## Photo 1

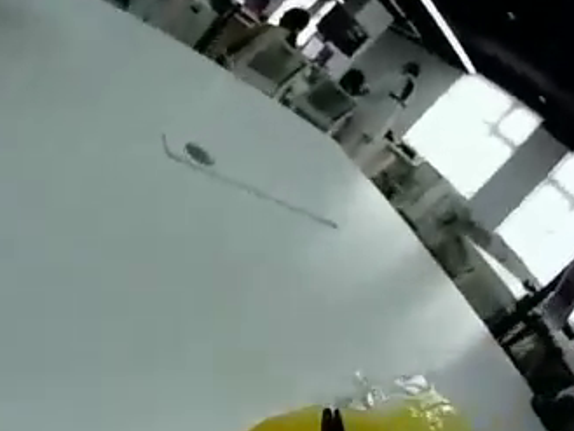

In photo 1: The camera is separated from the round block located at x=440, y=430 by 24.3 centimetres.
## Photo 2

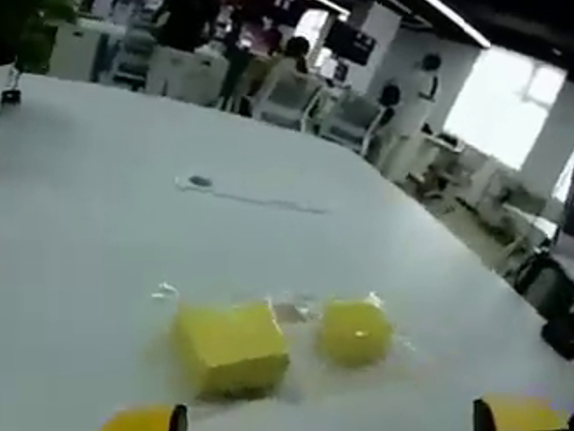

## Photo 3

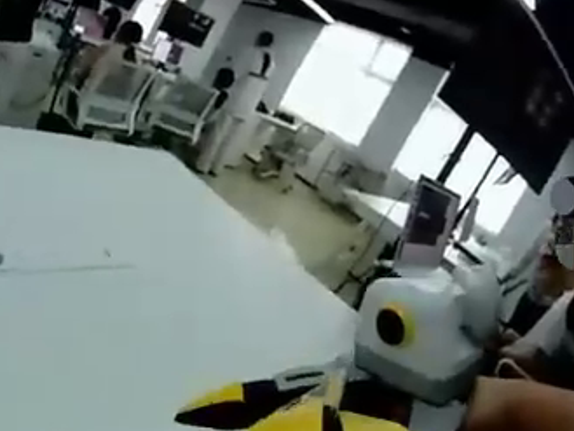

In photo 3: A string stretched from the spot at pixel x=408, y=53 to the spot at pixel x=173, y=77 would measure 352.0 centimetres.
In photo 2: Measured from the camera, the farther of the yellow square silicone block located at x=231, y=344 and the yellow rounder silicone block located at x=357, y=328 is the yellow rounder silicone block.
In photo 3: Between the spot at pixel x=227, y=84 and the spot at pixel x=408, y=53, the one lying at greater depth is the spot at pixel x=408, y=53.
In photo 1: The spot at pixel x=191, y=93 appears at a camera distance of 59.4 centimetres.
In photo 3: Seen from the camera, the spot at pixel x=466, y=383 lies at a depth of 18.1 centimetres.
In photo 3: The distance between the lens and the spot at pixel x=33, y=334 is 35.9 centimetres.
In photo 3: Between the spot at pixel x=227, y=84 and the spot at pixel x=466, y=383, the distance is 339.3 centimetres.
